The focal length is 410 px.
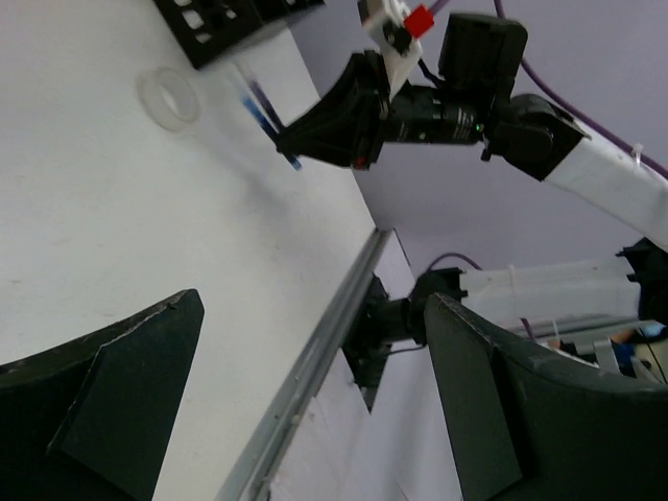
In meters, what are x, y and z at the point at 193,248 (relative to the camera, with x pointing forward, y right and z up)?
(0.348, -0.113, 0.005)

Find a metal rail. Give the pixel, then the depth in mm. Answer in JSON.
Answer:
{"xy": [313, 360], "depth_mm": 465}

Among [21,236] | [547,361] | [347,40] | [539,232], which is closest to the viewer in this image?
[547,361]

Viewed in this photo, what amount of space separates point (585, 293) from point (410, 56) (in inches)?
13.62

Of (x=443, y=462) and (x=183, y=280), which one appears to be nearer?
(x=183, y=280)

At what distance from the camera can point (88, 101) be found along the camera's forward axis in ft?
0.964

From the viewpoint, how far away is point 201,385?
31.6 cm

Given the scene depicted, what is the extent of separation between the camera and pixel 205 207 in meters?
0.374

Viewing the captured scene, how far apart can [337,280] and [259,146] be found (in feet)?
0.688

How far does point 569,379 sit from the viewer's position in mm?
69

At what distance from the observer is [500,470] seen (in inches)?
3.32

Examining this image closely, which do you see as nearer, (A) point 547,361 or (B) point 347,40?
(A) point 547,361

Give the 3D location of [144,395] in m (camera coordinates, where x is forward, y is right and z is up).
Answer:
(0.105, -0.047, -0.036)

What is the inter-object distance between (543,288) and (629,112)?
1.234 ft

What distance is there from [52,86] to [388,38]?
24.4 centimetres

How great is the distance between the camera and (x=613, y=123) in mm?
657

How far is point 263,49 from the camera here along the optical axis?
564mm

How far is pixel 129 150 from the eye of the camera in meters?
0.316
